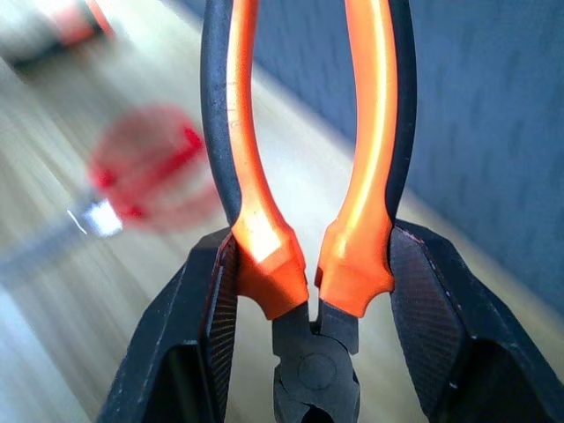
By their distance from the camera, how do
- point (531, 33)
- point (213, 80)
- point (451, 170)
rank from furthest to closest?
point (451, 170) > point (531, 33) > point (213, 80)

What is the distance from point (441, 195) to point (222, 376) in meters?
0.222

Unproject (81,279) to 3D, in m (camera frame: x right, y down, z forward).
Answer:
(-0.120, 0.043, 0.208)

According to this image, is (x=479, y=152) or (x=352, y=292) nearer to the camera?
(x=352, y=292)

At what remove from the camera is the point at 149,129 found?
27.3 cm

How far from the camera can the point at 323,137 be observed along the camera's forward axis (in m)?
0.294

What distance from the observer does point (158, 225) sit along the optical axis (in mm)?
232

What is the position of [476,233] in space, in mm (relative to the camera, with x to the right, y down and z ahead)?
(140, 18, 245)

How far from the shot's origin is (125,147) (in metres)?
0.261

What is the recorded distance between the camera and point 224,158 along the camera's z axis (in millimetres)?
87

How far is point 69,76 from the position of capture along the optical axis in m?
0.293

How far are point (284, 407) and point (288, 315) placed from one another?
0.022 metres

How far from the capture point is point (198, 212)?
24.2 centimetres

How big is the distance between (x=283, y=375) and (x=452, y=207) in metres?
0.206

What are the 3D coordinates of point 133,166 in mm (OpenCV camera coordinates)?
(-107, -31, 253)

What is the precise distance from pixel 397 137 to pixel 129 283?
7.21 inches

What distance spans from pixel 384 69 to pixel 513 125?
13.5 cm

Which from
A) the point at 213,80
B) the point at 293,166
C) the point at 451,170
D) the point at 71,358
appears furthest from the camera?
the point at 293,166

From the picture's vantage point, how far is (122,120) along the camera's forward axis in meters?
0.275

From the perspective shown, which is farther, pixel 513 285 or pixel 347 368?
pixel 513 285

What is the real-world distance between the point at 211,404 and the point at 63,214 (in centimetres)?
21.0

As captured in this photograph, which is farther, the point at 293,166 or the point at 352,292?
the point at 293,166

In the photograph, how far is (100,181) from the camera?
0.797 feet
